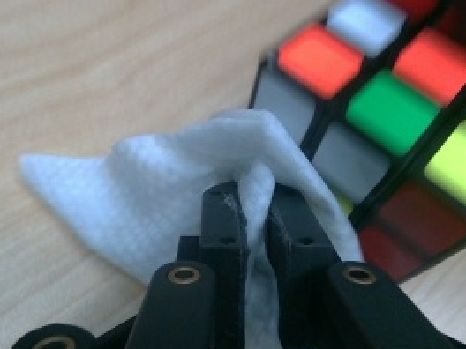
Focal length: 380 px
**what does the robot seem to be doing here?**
picking up or moving a white wipe

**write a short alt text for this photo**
a black gripper pinches a white cloth or tissue beside a colorful puzzle cube on a light wooden surface.

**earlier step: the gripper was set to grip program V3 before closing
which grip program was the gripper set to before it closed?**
it was set to grip program V3.

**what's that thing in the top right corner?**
a puzzle cube with colored squares

